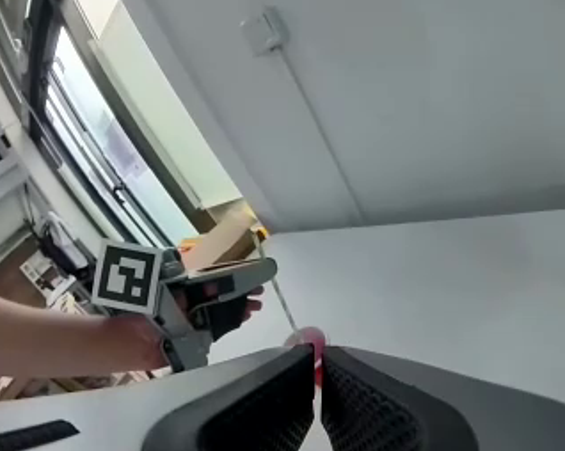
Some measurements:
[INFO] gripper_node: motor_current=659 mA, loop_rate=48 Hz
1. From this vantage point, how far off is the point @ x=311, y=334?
35.1 centimeters
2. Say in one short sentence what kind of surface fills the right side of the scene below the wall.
It is a plain, smooth white surface, like a tabletop.
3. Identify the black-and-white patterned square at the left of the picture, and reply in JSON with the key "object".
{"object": "fiducial marker"}
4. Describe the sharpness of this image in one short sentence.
The image is somewhat soft and blurry, with little fine detail.
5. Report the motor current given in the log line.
659 mA
